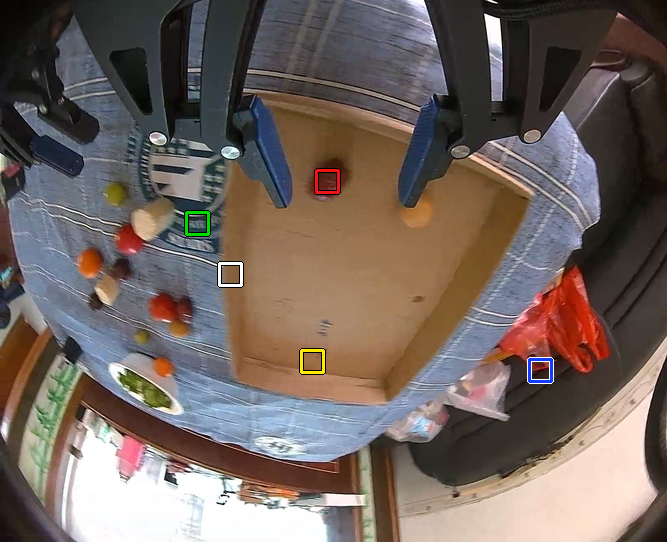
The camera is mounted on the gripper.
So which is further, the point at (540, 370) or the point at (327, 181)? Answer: point at (540, 370)
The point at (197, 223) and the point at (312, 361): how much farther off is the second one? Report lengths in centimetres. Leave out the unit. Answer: 10.5
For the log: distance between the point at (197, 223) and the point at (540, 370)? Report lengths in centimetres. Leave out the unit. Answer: 110.1
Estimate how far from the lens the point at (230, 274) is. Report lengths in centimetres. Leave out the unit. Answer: 19.9
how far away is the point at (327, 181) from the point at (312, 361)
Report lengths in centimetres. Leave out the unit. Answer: 22.4
